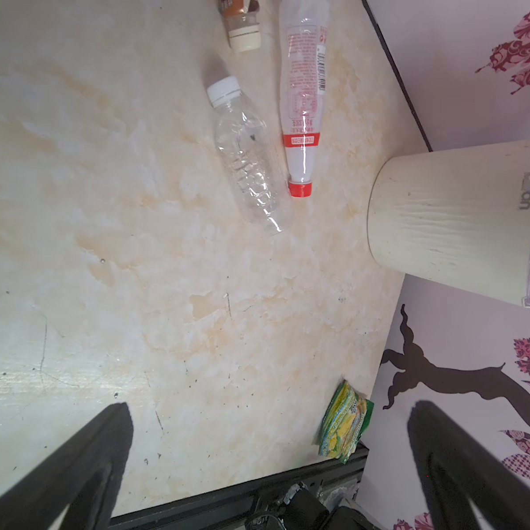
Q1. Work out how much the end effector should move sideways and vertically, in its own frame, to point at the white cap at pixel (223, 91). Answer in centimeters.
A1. left by 3.9 cm and up by 9.0 cm

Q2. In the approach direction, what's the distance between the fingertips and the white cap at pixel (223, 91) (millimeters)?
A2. ~263 mm

